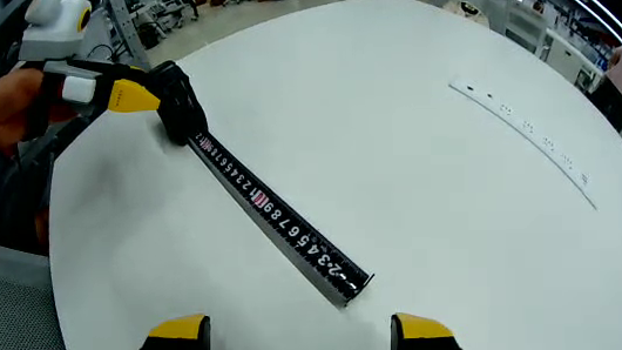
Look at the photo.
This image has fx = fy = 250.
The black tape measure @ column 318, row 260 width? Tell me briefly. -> 28 mm
